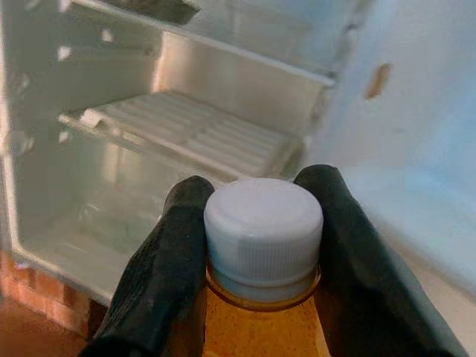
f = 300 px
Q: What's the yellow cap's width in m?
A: I don't see the yellow cap anywhere in the frame.
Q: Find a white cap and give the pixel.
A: x=262, y=227
